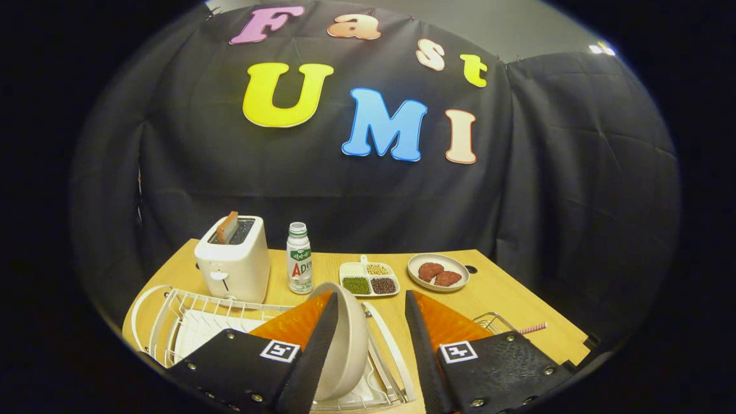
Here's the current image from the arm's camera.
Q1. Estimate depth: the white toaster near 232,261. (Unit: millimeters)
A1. 290 mm

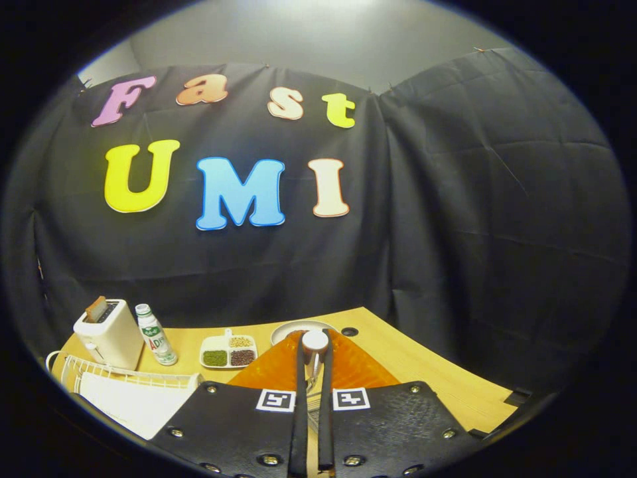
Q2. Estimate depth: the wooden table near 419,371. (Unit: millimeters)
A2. 348 mm

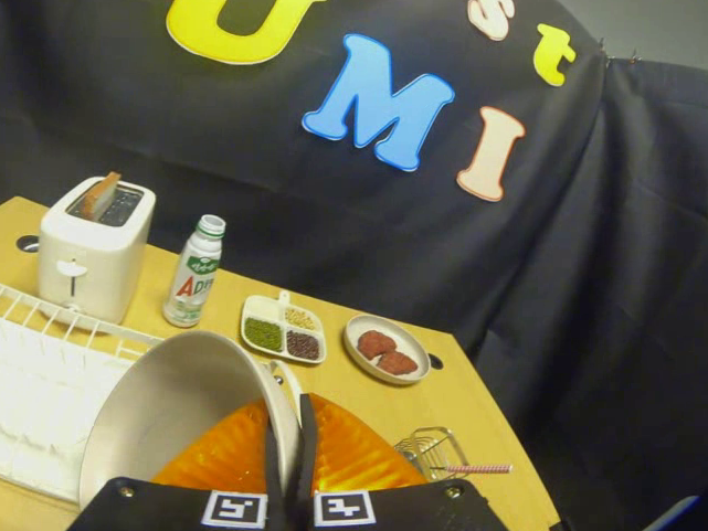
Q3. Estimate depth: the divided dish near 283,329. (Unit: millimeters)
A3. 583 mm

